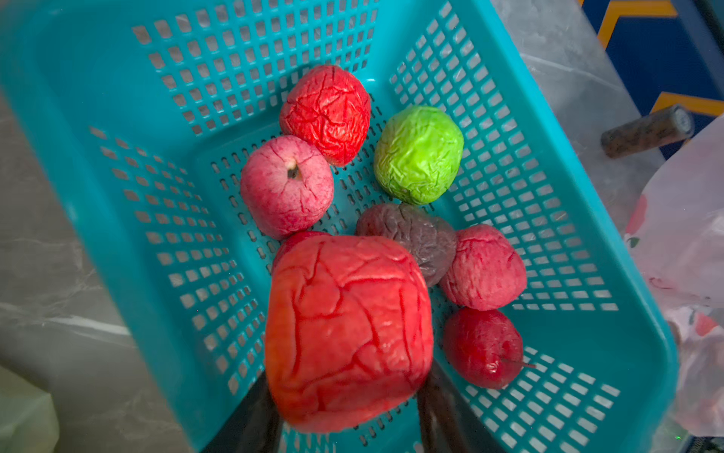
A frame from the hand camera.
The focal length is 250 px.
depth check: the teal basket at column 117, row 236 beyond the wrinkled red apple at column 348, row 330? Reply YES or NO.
YES
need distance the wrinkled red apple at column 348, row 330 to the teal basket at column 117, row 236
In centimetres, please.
Around 9.8 centimetres, point to point.
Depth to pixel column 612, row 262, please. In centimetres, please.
I'd say 17.6 centimetres.
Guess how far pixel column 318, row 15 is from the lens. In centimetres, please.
18.1 centimetres from the camera.
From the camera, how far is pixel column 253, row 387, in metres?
Its depth is about 0.076 metres.
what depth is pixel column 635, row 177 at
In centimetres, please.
About 37.4 centimetres from the camera.
